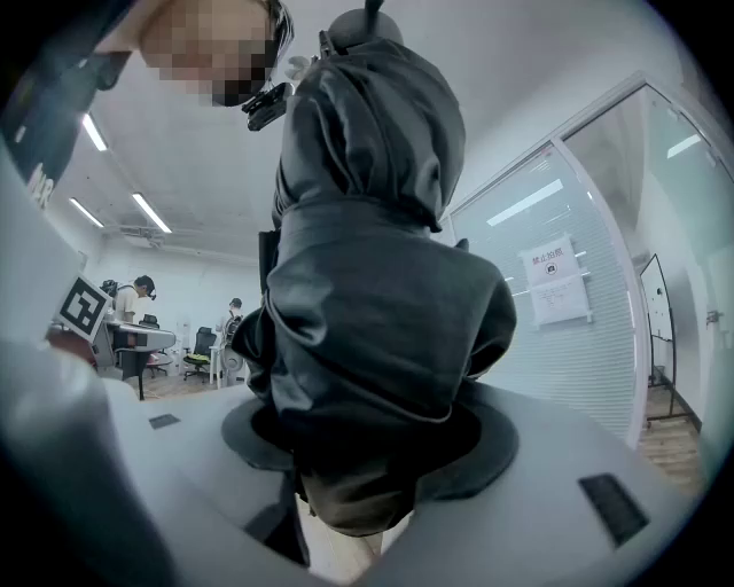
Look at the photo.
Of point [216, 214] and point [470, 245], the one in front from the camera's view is point [470, 245].
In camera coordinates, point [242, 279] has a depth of 3.4 meters.
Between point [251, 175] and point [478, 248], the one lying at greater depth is point [251, 175].
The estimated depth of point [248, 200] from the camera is 2.7 meters.
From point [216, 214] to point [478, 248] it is 4.6 meters.
